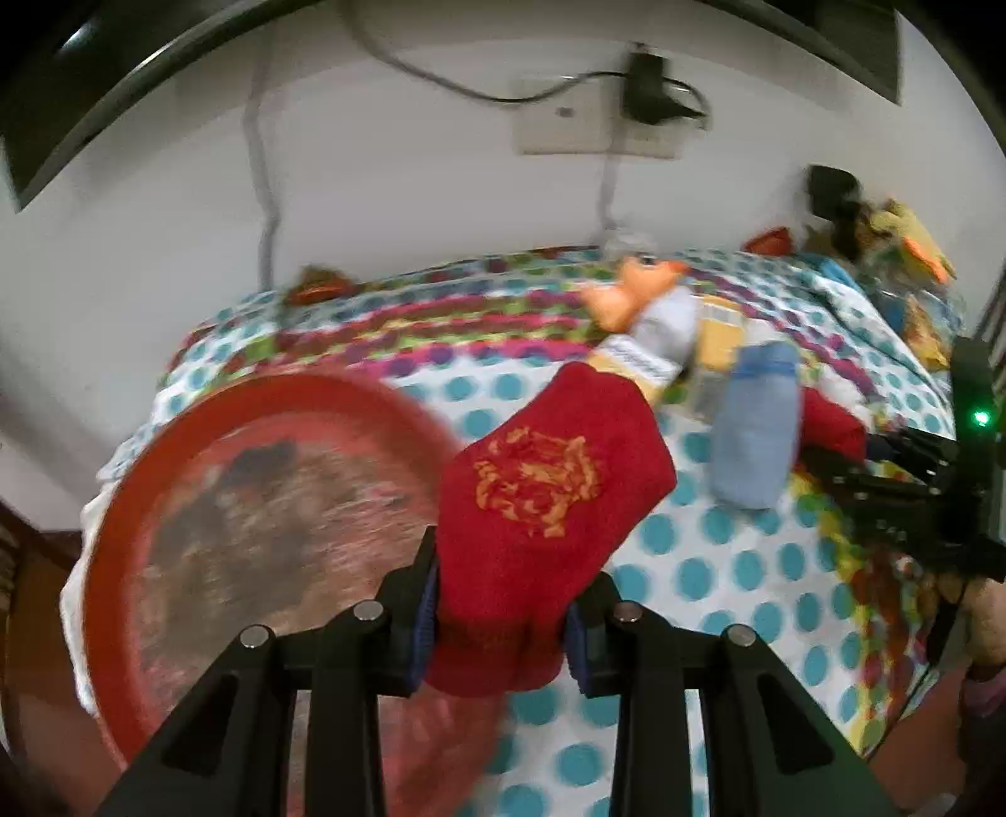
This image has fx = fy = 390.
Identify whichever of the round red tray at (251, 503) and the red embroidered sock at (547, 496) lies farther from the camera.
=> round red tray
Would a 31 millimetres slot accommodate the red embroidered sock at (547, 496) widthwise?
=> no
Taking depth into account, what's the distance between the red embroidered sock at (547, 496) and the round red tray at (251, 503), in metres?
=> 0.232
